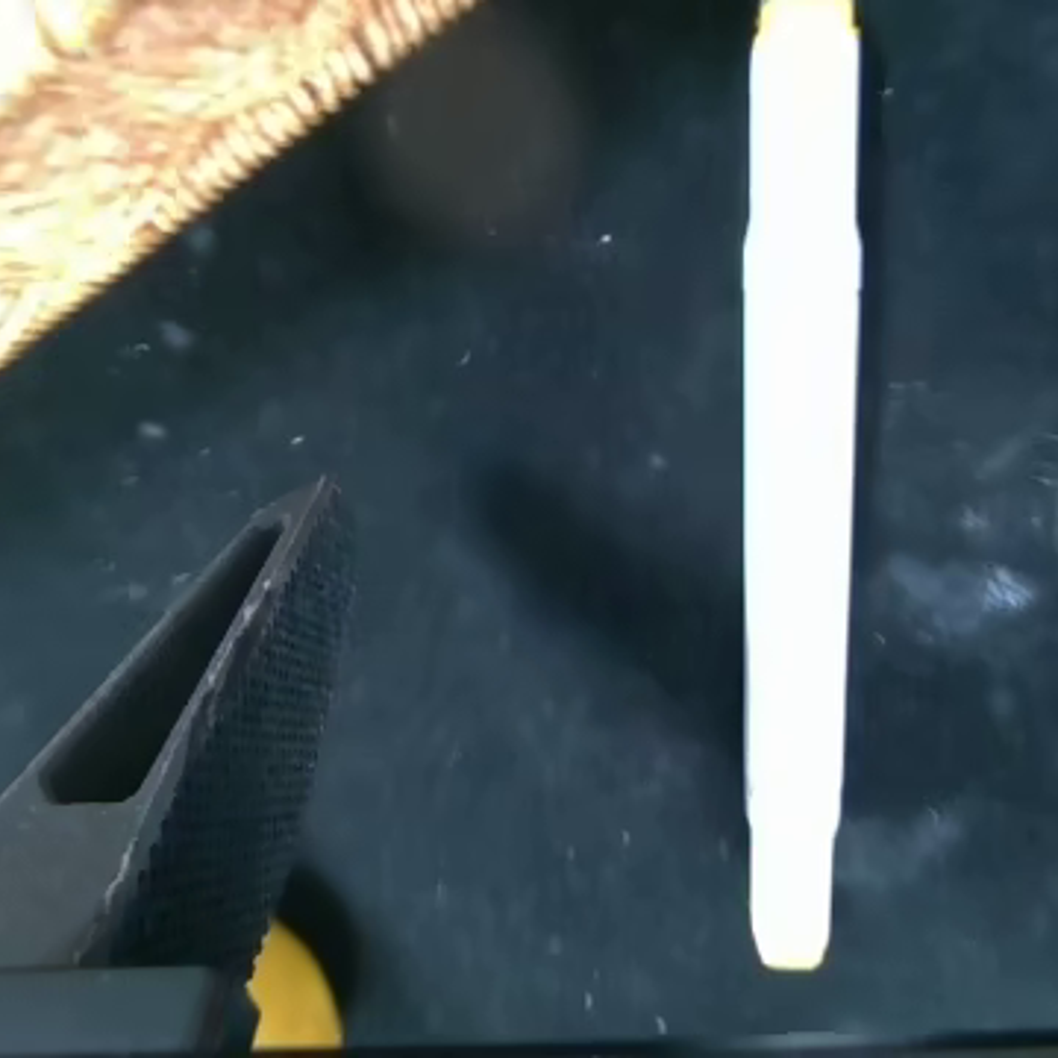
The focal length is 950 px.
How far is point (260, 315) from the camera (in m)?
0.149
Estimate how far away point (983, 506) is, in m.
0.150
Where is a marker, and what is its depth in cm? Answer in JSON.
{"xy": [806, 60], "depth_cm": 11.9}
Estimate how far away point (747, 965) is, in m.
0.184
